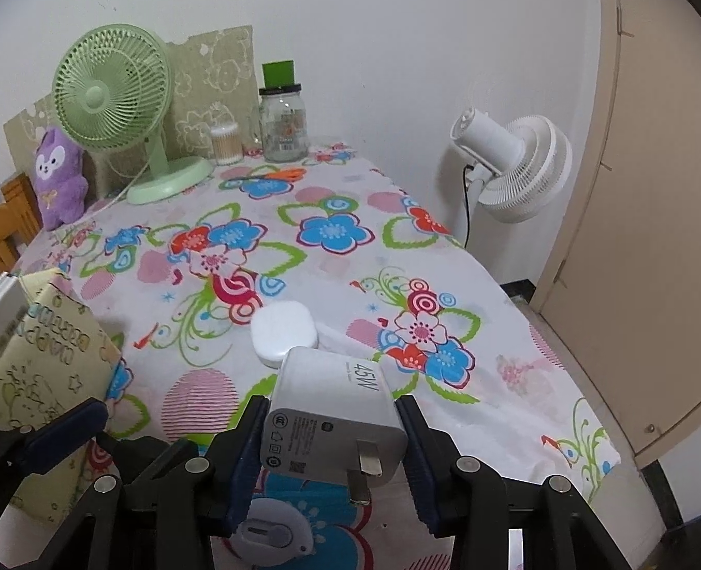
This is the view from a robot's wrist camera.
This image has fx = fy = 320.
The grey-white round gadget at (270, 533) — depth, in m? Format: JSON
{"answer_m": 0.118}
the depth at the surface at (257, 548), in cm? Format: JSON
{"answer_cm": 11.2}
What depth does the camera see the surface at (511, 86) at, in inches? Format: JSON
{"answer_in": 26.4}
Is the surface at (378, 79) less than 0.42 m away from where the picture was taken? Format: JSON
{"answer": false}
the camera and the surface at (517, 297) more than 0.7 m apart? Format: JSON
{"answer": true}
